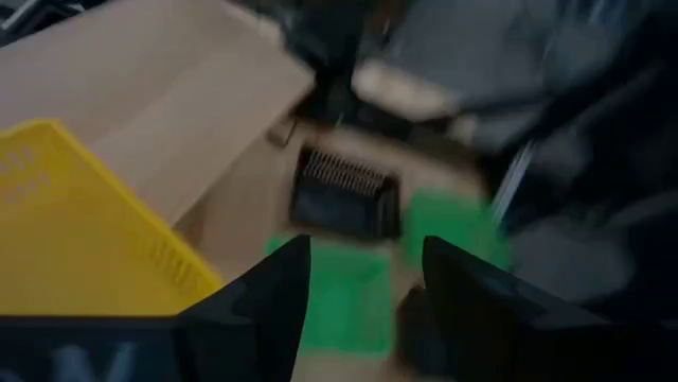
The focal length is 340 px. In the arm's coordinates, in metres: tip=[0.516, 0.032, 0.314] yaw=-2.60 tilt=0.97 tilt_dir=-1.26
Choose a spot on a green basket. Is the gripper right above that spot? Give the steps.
Green basket: at (350, 313)
Going straight down, the gripper lands at: (257, 369)
Gap right in the picture ~ 0.107 m
Gap up in the picture ~ 0.067 m
Picture right, in the arm's axes = (cos(yaw), sin(yaw)) = (cos(-2.60), sin(-2.60)) = (-0.857, -0.516)
Picture up, in the arm's axes = (-sin(yaw), cos(yaw)) = (0.516, -0.857)
Move = gap right * picture right + gap up * picture up = 0.107 * (-0.857, -0.516) + 0.067 * (0.516, -0.857) = (-0.057, -0.113) m
New position = tip + move = (0.516, 0.032) + (-0.057, -0.113) = (0.459, -0.081) m
Length of the move = sqrt((-0.057)**2 + (-0.113)**2) = 0.127 m
Lined up (within 0.02 m)? 0.127 >= 0.02, so no
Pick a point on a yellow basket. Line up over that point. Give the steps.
Yellow basket: at (92, 218)
Going straight down, the gripper lands at: (257, 369)
Gap right in the picture ~ -0.138 m
Gap up in the picture ~ 0.068 m
Picture right, in the arm's axes = (cos(yaw), sin(yaw)) = (cos(-2.60), sin(-2.60)) = (-0.857, -0.516)
Picture up, in the arm's axes = (-sin(yaw), cos(yaw)) = (0.516, -0.857)
Move = gap right * picture right + gap up * picture up = -0.138 * (-0.857, -0.516) + 0.068 * (0.516, -0.857) = (0.153, 0.013) m
New position = tip + move = (0.516, 0.032) + (0.153, 0.013) = (0.669, 0.045) m
Length of the move = sqrt(0.153**2 + 0.013**2) = 0.154 m
Lined up already (within 0.02 m)? 0.154 >= 0.02, so no
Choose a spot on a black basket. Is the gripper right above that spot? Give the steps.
Black basket: at (344, 202)
Going straight down, the gripper lands at: (257, 369)
Gap right in the picture ~ 0.096 m
Gap up in the picture ~ 0.222 m
Picture right, in the arm's axes = (cos(yaw), sin(yaw)) = (cos(-2.60), sin(-2.60)) = (-0.857, -0.516)
Picture up, in the arm's axes = (-sin(yaw), cos(yaw)) = (0.516, -0.857)
Move = gap right * picture right + gap up * picture up = 0.096 * (-0.857, -0.516) + 0.222 * (0.516, -0.857) = (0.032, -0.240) m
New position = tip + move = (0.516, 0.032) + (0.032, -0.240) = (0.548, -0.208) m
Length of the move = sqrt(0.032**2 + (-0.240)**2) = 0.242 m
Lined up (within 0.02 m)? 0.242 >= 0.02, so no
